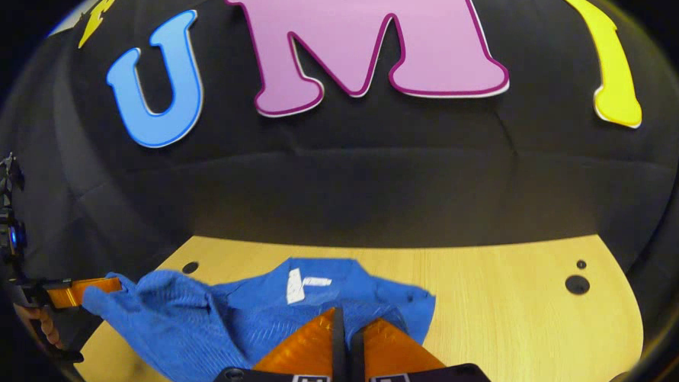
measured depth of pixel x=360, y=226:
41.8 cm
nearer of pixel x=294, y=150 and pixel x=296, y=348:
pixel x=296, y=348
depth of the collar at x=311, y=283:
38.1 cm
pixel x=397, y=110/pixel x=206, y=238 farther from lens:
pixel x=206, y=238
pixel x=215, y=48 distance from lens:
28.1 cm
